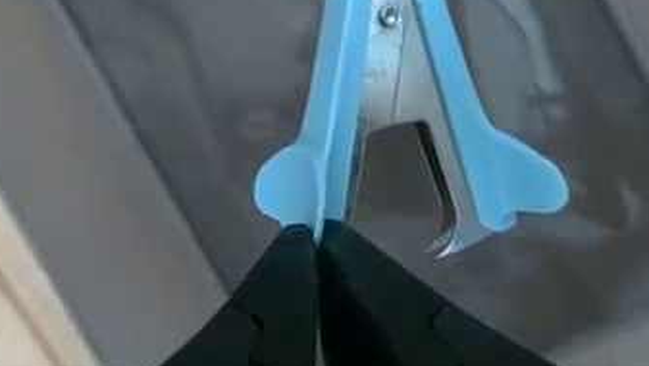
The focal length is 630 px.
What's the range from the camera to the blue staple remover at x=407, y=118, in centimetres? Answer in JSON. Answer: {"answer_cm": 12.1}
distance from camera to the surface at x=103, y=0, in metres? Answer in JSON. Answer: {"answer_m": 0.163}
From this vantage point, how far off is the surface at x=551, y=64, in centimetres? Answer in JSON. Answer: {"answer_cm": 15.6}
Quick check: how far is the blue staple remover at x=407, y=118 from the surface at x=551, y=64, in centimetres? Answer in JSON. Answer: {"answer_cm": 5.5}
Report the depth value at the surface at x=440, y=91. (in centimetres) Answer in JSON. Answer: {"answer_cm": 12.0}
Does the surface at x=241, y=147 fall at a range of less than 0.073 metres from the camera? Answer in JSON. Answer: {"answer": false}
